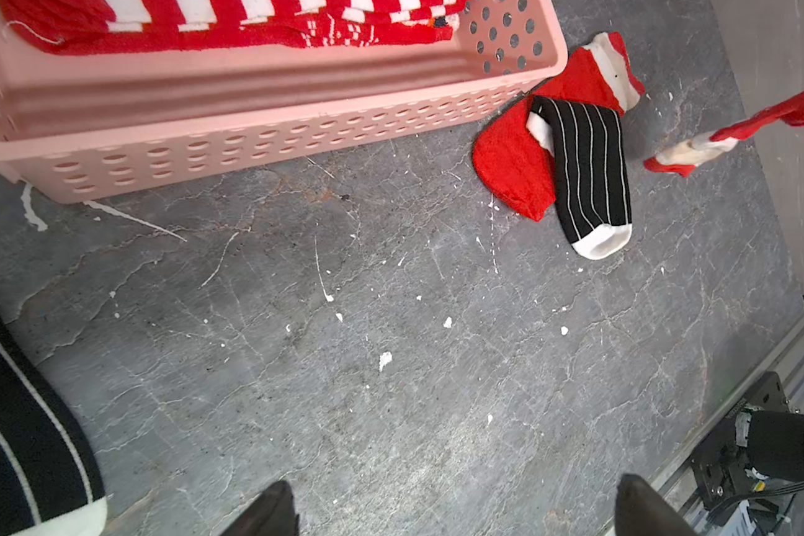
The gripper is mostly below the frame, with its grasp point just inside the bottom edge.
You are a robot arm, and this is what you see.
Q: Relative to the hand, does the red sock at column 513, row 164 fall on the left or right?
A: Right
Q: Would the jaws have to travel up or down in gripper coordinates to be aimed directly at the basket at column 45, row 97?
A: Up
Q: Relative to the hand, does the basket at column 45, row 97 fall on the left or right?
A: Left
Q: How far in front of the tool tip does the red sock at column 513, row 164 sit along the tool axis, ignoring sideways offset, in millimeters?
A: 275 millimeters
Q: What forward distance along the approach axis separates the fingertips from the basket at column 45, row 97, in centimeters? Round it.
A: 15 centimeters
